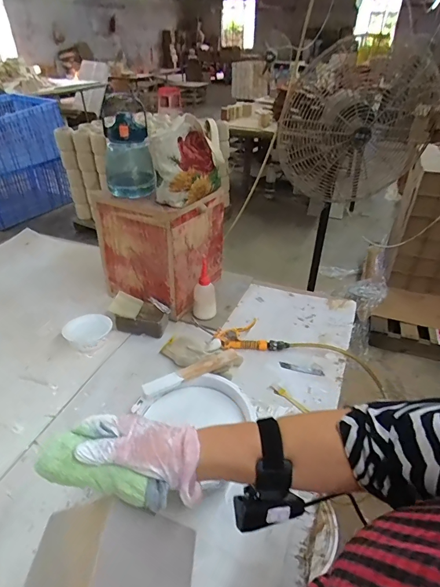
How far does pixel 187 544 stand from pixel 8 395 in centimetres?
57.7

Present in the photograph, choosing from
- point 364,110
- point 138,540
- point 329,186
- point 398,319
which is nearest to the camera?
point 138,540

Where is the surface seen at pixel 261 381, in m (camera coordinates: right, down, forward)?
(0.094, 0.198, 0.816)

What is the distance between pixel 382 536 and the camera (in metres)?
0.27

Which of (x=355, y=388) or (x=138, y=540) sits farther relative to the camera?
(x=355, y=388)

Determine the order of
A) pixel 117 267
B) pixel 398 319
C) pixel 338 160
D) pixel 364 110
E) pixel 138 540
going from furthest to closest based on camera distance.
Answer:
1. pixel 398 319
2. pixel 338 160
3. pixel 364 110
4. pixel 117 267
5. pixel 138 540

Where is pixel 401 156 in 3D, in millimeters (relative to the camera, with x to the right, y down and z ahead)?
(658, -497, 1324)

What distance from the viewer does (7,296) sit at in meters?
1.08

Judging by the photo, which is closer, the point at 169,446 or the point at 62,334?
the point at 169,446

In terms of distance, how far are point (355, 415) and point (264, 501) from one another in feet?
0.42

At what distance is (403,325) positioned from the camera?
1.82 metres

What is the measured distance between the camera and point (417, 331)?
5.854ft

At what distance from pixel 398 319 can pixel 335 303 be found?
98.1 centimetres

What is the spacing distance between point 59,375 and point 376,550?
0.73m

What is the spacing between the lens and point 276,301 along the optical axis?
3.574 feet

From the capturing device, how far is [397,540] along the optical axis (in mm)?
253

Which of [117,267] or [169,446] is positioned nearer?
[169,446]

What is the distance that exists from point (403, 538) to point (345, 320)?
0.78m

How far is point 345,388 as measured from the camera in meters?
1.67

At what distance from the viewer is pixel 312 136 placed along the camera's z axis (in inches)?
52.94

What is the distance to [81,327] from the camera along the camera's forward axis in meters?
0.90

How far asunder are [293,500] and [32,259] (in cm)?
115.5

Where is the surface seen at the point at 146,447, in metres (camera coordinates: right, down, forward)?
(-0.070, 0.146, 0.345)
